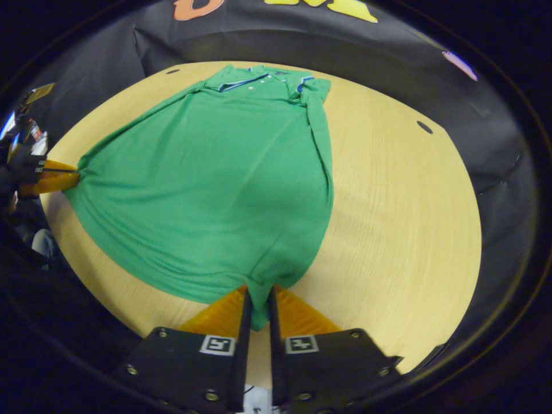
The picture puts the spot at (147, 220) at a depth of 6.1 in.
Taking depth into account, the spot at (413, 217) and the spot at (147, 220) are 12.0 in apart.
Of the spot at (265, 202) and the spot at (301, 306), nearest the camera position is the spot at (301, 306).
